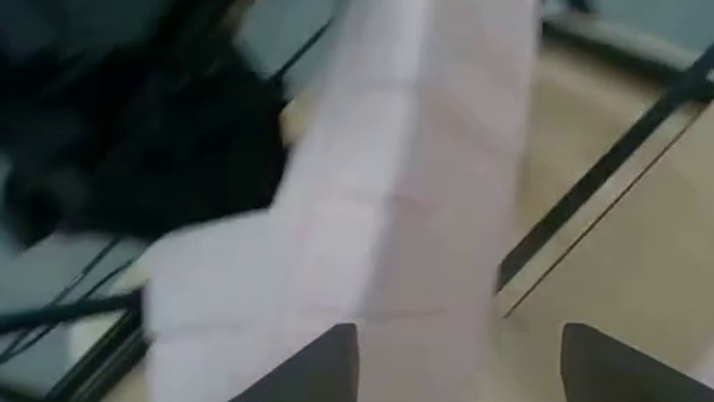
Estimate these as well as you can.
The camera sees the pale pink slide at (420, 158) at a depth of 11.9 cm.
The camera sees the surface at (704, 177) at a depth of 26.1 cm.
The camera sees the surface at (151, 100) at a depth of 15.2 cm.
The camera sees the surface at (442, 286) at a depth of 12.7 cm.
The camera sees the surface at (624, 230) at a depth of 27.3 cm.
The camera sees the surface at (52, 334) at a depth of 80.9 cm.
